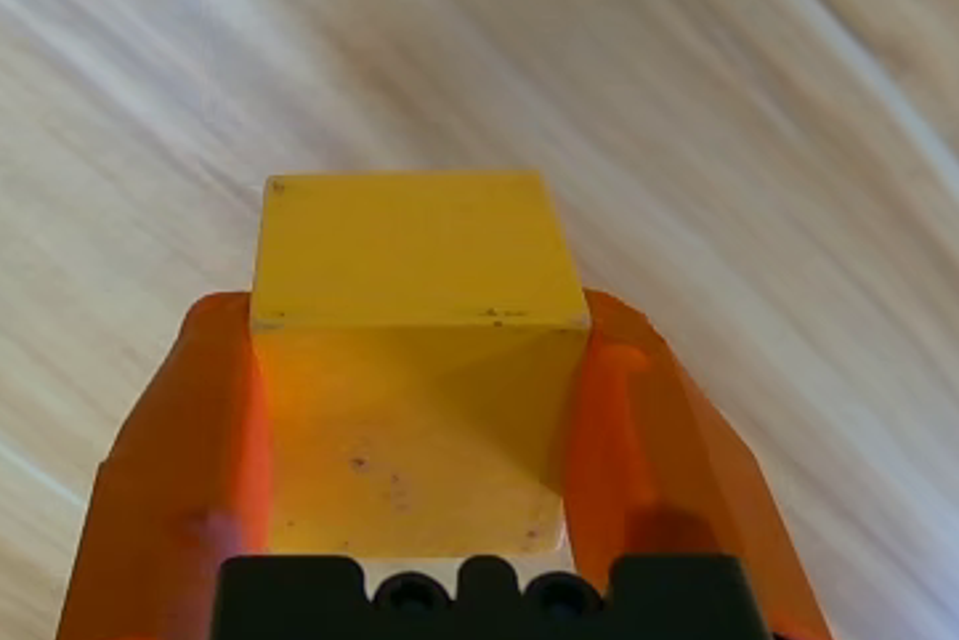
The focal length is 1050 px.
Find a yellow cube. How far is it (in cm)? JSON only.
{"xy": [418, 309], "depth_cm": 12.9}
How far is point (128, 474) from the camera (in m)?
0.107
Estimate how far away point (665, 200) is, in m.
0.246
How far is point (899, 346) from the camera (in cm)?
26.5
